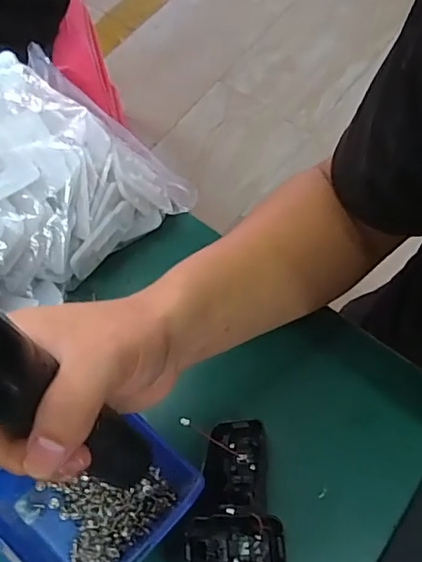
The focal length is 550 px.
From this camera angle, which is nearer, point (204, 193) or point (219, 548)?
point (219, 548)

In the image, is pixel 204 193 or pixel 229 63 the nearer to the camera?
pixel 204 193

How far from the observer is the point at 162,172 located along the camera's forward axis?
47.5 centimetres

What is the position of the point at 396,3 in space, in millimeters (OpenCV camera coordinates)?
(536, -803, 1726)

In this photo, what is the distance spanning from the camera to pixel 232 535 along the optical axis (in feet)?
1.221

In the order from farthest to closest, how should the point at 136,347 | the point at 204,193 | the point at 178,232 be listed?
the point at 204,193, the point at 178,232, the point at 136,347

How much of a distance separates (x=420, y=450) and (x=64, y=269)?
0.306m

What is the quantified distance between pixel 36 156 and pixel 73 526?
27.2 cm

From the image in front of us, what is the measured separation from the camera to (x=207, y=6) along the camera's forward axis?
5.513 feet

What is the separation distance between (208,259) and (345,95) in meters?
1.379

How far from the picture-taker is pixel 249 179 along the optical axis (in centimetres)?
148.4

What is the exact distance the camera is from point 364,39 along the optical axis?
165.3 cm

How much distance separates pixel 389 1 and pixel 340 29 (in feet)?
0.620

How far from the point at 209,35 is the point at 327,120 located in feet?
1.462

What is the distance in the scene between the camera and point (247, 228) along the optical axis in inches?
13.97

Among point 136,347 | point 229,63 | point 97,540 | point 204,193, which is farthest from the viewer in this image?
point 229,63

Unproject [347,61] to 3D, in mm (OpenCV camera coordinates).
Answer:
(377, -605, 1618)

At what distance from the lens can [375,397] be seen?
1.418ft

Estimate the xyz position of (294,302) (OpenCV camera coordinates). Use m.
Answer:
(0.056, 0.015, 0.374)

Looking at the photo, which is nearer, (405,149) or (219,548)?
(405,149)

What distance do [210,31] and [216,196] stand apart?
0.542 m

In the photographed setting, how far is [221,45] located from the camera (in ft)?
5.449

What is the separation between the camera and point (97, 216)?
0.432m
